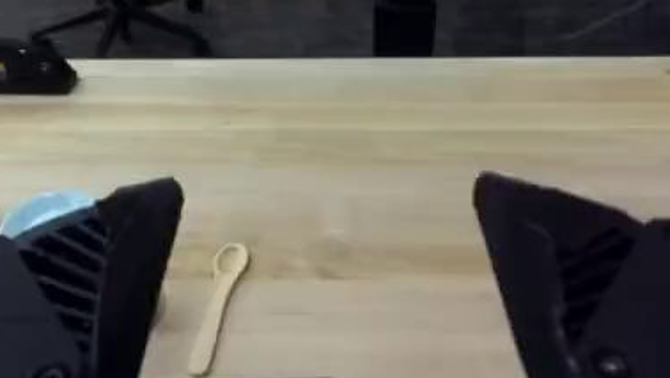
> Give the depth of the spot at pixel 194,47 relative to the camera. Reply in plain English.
2430 mm from the camera.
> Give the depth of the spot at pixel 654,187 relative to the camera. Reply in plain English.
546 mm from the camera.
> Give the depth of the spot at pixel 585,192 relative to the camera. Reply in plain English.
544 mm from the camera.
